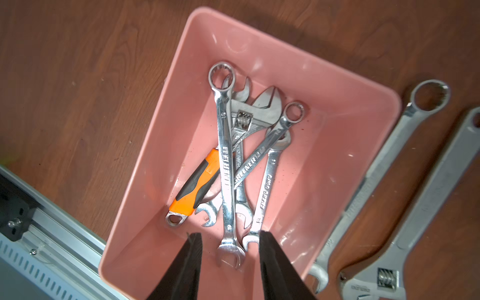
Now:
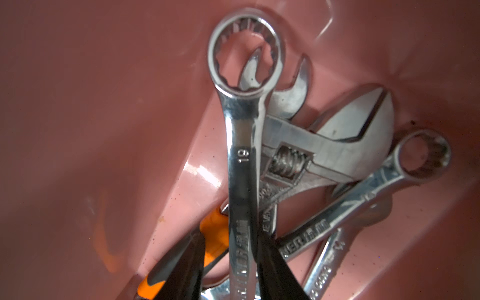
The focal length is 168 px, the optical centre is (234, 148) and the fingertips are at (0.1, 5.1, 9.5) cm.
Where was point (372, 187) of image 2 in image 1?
[278, 128]
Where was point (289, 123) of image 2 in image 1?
[241, 102]
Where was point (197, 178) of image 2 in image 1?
[202, 137]
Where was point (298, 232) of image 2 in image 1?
[253, 155]
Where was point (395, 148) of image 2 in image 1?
[284, 109]
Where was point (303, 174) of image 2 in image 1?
[250, 125]
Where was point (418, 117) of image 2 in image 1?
[294, 98]
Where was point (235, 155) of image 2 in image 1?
[220, 115]
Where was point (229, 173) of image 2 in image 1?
[217, 124]
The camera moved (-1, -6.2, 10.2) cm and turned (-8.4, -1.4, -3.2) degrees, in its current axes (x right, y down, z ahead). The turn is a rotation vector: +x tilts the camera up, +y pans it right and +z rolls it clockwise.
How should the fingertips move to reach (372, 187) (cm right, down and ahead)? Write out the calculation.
Same point in image 1: (278, 128)
Lens distortion: small
Corrected for the turn = (278, 128) rotated by (8.4, 1.4, 3.2) degrees = (286, 105)
Parallax in x = 286 - 372 = -86 px
Pixels from centre = 286 - 234 = 52 px
Depth = (focal length · move right - pixels from centre · move ahead) / parallax = (168 · (-1) - 52 · 10.2) / (-86) = (-168 - 530.4) / (-86) = -698.4 / (-86) = 8.1 cm
Right of the camera ≈ 6.7 cm
Down from the camera ≈ 1.7 cm
Offset = (right, down, depth) - fingertips = (6.7, 1.7, 8.1) - (0.1, 5.1, 9.5) = (6.6, -3.4, -1.4) cm
Between the fingers? no
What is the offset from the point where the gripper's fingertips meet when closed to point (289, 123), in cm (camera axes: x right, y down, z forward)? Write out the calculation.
Same point in image 1: (241, 102)
Lens distortion: small, but non-square pixels can throw off triangulation
Depth ≈ 7.9 cm
Right of the camera = (x - centre x) · depth / focal length = (289 - 234) · 7.9 / 168 = 2.6 cm
Down from the camera = (y - centre y) · depth / focal length = (123 - 148) · 7.9 / 168 = -1.2 cm
Offset = (right, down, depth) - fingertips = (2.6, -1.2, 7.9) - (0.1, 5.1, 9.5) = (2.5, -6.3, -1.6) cm
Between the fingers? no
